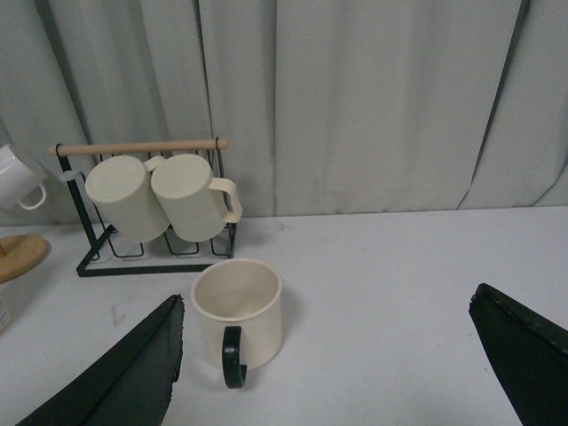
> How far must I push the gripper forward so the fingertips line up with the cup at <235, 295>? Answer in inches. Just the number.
9.8
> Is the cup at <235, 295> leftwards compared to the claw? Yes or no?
Yes.
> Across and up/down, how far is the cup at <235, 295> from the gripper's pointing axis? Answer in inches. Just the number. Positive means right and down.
-2.7, 9.0
